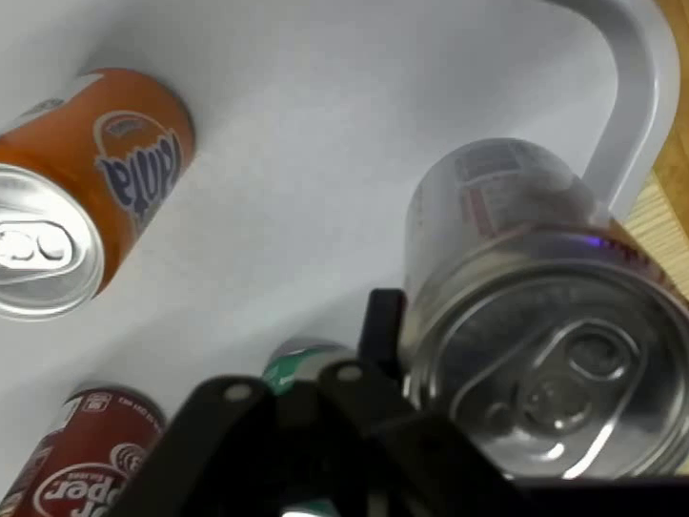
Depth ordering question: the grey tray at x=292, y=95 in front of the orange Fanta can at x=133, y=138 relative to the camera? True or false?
false

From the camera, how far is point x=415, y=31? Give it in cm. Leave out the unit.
27.8

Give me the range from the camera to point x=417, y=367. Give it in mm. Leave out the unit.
136

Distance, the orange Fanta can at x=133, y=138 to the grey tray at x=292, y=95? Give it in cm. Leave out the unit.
7.4

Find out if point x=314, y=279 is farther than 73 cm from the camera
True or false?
false

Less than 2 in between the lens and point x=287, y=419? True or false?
false

